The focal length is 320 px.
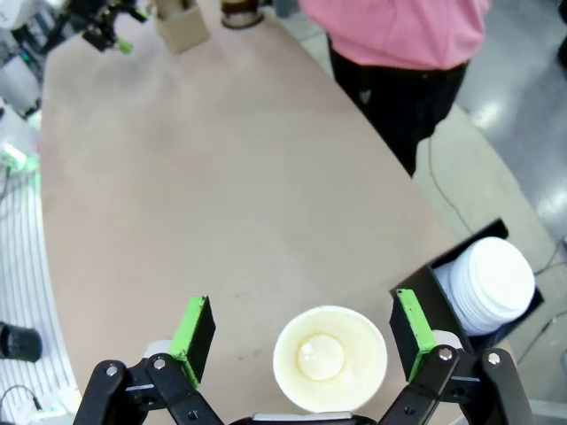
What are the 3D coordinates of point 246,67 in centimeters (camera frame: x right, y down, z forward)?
(-7.2, -29.9, 58.4)

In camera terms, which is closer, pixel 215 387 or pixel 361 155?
pixel 215 387

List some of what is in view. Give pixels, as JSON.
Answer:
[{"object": "tall white paper cup", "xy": [329, 359]}]

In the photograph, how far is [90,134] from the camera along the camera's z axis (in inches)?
21.71

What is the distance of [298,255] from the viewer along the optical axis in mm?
438

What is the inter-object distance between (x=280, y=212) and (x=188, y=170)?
168 mm

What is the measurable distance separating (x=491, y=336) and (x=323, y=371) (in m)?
0.186

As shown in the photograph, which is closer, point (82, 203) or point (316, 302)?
point (316, 302)

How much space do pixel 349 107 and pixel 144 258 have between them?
16.42 inches

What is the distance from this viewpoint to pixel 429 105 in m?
0.568

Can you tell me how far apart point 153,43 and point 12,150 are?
19.41 inches

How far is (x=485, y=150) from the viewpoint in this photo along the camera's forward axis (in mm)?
1540

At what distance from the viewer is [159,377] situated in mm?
84

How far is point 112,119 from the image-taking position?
56.0cm

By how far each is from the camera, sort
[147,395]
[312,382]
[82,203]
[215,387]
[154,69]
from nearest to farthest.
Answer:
[147,395], [312,382], [215,387], [82,203], [154,69]

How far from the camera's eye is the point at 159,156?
51.5 cm

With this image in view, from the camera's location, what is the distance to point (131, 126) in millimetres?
548

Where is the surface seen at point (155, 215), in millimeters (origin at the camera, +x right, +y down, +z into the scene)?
(-198, -7, 474)
